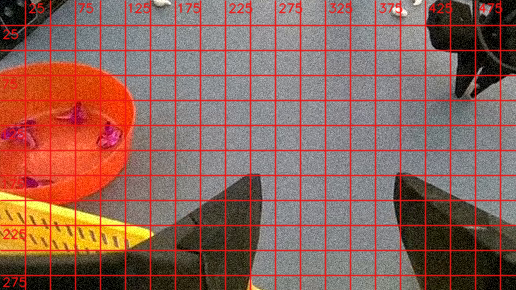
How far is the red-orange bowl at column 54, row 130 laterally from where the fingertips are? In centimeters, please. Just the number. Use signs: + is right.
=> -21.9
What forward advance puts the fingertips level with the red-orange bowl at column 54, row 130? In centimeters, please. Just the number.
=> 16.2
